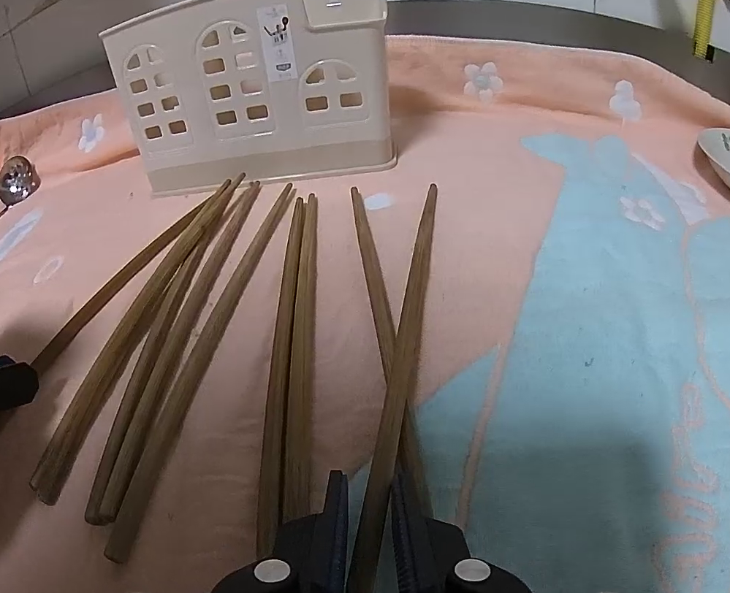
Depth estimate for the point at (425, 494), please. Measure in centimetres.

12.6 cm

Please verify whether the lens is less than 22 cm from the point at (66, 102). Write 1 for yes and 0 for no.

0

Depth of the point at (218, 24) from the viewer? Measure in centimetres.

23.5 cm

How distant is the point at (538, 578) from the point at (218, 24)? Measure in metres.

0.318 m

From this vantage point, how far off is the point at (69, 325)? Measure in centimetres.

20.6 cm

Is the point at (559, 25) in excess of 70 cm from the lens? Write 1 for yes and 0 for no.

0

